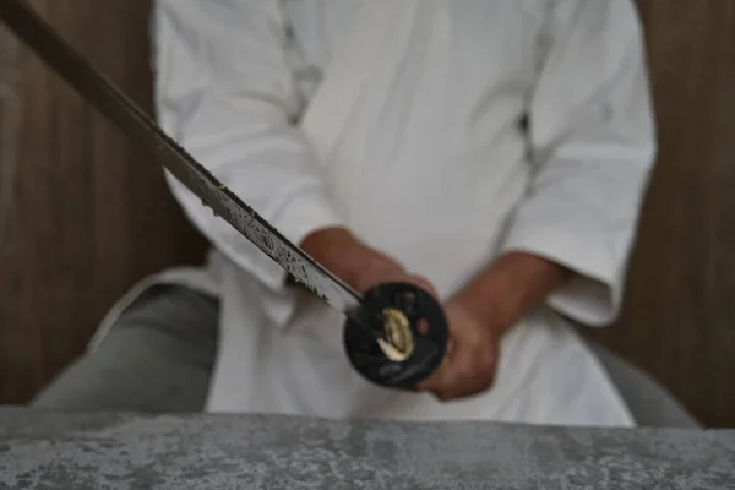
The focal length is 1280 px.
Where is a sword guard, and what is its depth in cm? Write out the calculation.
Position in the image: (396, 336)
Endpoints: (374, 382), (419, 288)
Size in pixels = √((419 - 374)² + (382 - 288)²) = 104 px
Actual size ≈ 7.7 cm
Distance from the camera = focal length · actual size / size in pixels = 1280 · 7.7 / 104 = 94.8 cm
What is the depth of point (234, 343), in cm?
133.6
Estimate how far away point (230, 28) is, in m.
1.315
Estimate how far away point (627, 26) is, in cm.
136.6
